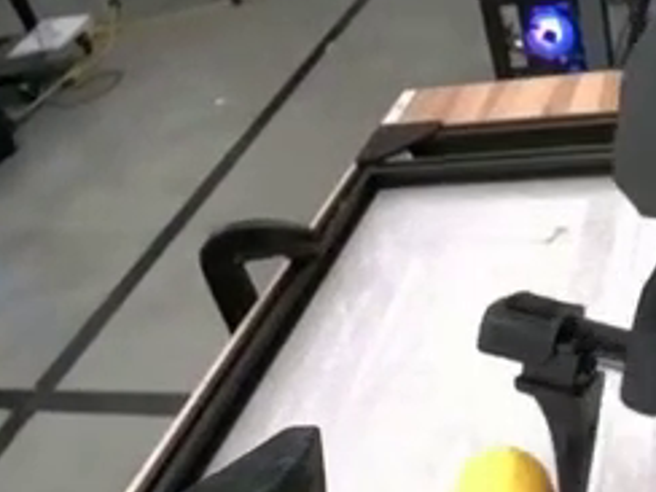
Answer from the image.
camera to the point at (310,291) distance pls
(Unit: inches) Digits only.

25.4

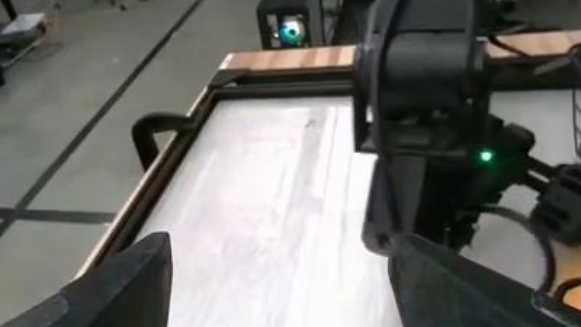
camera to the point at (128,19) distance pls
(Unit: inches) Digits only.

160.7

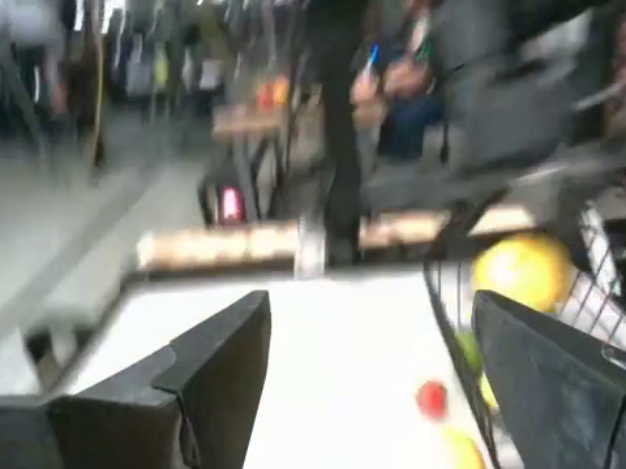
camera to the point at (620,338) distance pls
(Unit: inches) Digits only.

19.5

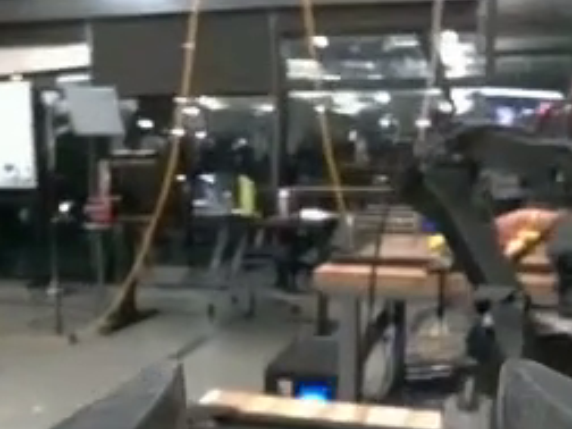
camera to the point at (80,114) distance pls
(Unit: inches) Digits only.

202.3

